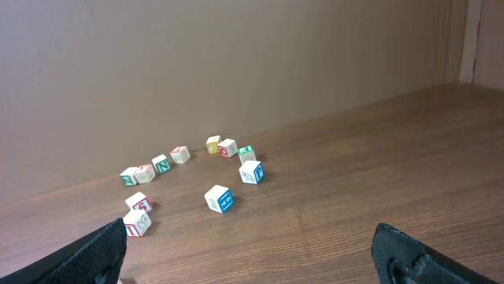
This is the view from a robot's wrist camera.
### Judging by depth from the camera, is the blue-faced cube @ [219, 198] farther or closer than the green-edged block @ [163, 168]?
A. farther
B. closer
B

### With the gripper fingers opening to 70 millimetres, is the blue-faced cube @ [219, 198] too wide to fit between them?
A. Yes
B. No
B

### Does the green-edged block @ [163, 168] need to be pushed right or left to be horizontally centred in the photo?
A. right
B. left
A

